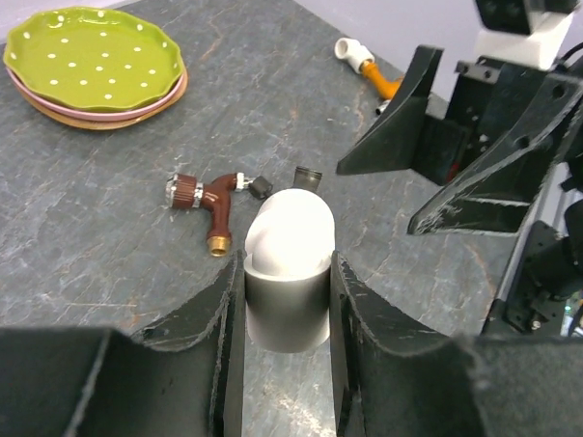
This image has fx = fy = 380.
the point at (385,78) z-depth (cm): 67.7
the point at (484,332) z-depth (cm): 44.1
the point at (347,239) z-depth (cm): 46.3
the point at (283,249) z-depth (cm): 13.5
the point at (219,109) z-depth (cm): 53.0
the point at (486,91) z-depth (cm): 27.1
